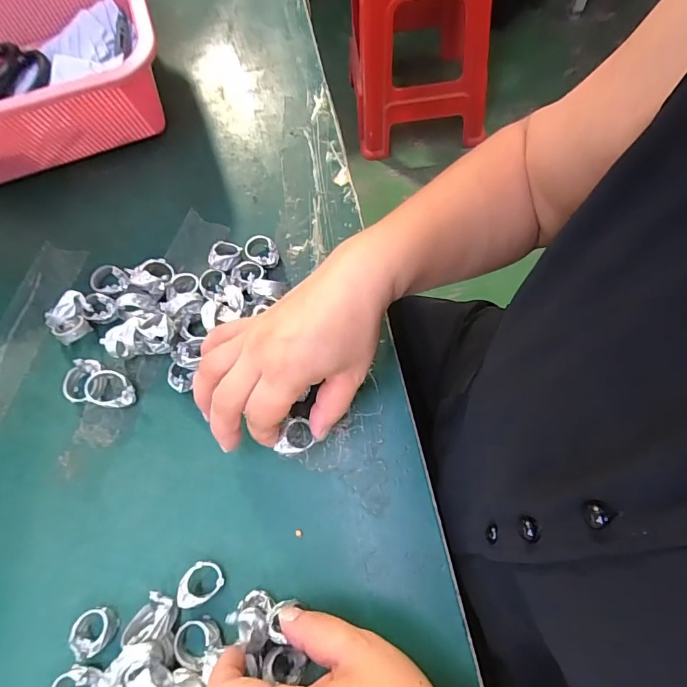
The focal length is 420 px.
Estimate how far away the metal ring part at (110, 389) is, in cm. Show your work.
Endpoints: (84, 389), (136, 389)
Physical size ≈ 3.8 cm
Size in the image = 136 - 84 = 52 px
Depth = focal length · physical size / size in the image = 420 · 3.8 / 52 = 30.7 cm
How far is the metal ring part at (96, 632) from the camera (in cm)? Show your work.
Endpoints: (112, 610), (74, 661)
Physical size ≈ 4.1 cm
Size in the image = √((112 - 74)² + (661 - 610)²) = 64 px
Depth = focal length · physical size / size in the image = 420 · 4.1 / 64 = 26.9 cm
